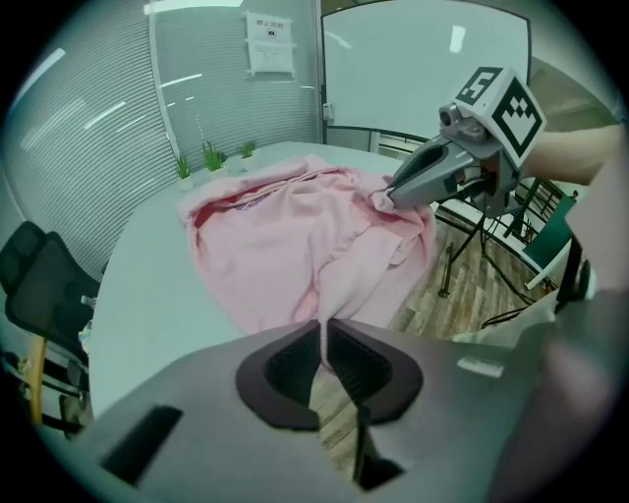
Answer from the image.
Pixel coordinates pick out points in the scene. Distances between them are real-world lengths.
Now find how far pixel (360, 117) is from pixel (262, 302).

45.1in

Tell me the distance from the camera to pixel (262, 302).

5.2in

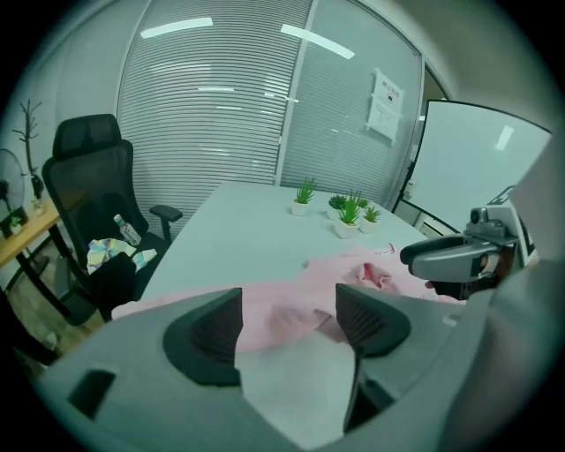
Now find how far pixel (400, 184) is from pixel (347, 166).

24.4in

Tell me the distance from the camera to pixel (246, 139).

24.8in

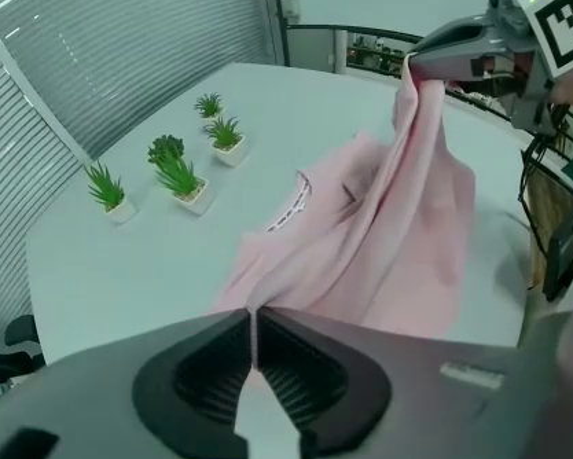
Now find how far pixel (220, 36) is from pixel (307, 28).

15.0in

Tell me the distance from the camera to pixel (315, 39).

48.3in

